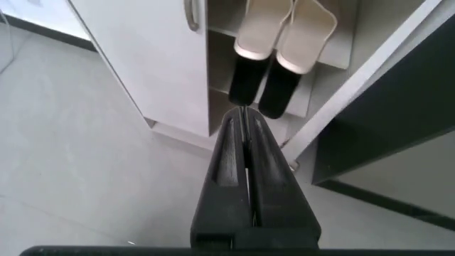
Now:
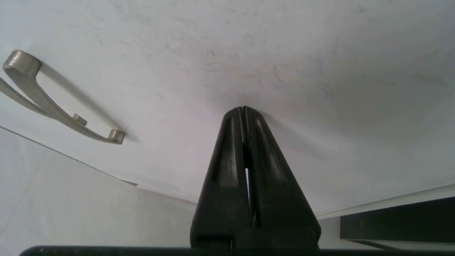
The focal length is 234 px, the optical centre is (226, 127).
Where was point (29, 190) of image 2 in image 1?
[55, 121]
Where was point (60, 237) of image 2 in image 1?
[82, 162]
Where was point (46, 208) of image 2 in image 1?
[70, 137]
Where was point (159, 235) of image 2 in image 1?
[168, 168]
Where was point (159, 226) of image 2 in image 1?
[169, 161]
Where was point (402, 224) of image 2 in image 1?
[357, 154]
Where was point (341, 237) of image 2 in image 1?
[313, 182]
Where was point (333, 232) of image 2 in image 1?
[307, 179]
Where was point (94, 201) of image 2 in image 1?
[114, 136]
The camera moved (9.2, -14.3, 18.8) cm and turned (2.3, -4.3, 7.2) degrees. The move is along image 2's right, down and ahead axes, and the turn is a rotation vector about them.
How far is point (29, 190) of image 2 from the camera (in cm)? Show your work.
In image 1: (55, 121)
Lens distortion: small
With the camera's turn undone = (55, 121) rotated by (-2.3, 4.3, -7.2) degrees = (81, 150)
Shift in x = 81 - 29 = 52 px
Pixels from centre = 81 - 226 = -145 px
Depth = (focal length · move right - pixels from centre · move ahead) / shift = (234 · 9.2 - (-145) · 18.8) / 52 = (2152.8 - (-2726)) / 52 = 4878.8 / 52 = 93.8 cm
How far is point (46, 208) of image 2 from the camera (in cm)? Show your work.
In image 1: (70, 137)
Lens distortion: small
With the camera's turn undone = (70, 137) rotated by (-2.3, 4.3, -7.2) degrees = (97, 163)
Shift in x = 97 - 46 = 51 px
Pixels from centre = 97 - 226 = -129 px
Depth = (focal length · move right - pixels from centre · move ahead) / shift = (234 · 9.2 - (-129) · 18.8) / 51 = (2152.8 - (-2425.2)) / 51 = 4578 / 51 = 89.8 cm
